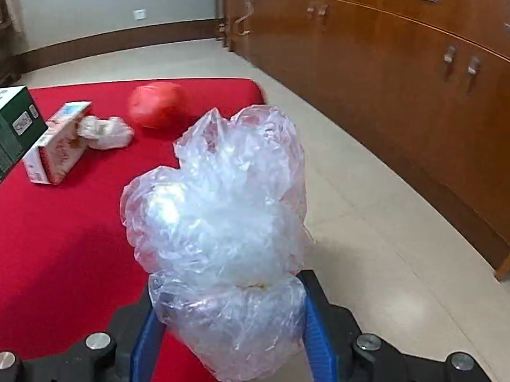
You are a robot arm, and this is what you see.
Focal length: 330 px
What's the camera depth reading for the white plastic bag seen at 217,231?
9.4 cm
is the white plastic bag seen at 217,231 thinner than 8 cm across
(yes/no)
yes
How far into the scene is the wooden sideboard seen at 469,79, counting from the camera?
69.4 cm
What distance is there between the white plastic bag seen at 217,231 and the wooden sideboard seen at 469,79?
95.9 cm
